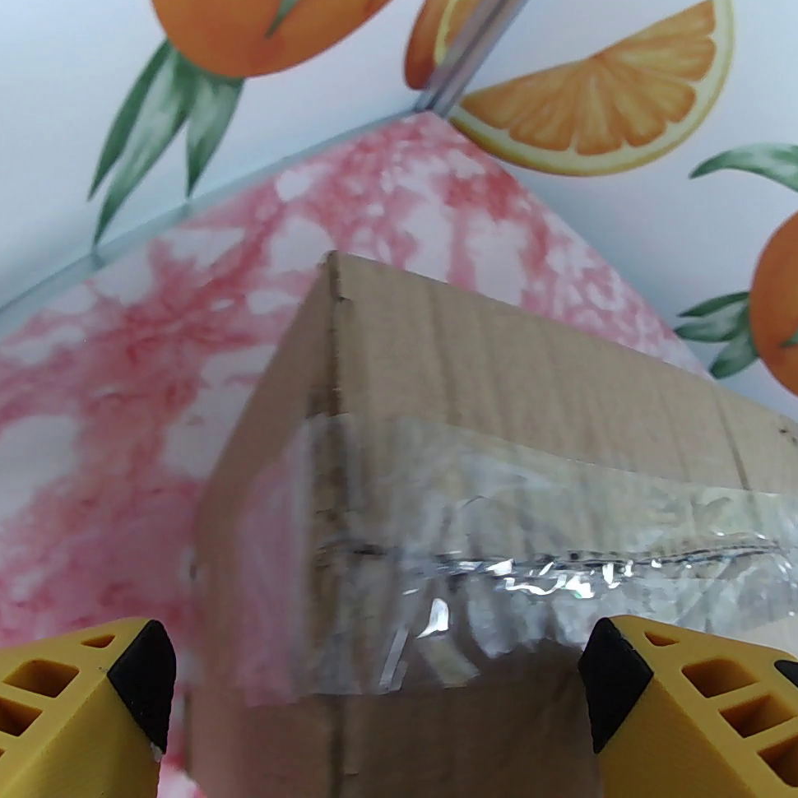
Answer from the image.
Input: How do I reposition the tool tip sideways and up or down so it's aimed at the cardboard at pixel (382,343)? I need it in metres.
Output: Needs 0.008 meters right and 0.036 meters up to point at the cardboard.
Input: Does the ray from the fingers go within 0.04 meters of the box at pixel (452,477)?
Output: yes
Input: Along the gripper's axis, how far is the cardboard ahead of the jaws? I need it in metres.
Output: About 0.045 meters along the axis.
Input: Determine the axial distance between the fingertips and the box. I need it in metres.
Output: The box is 0.022 meters ahead.
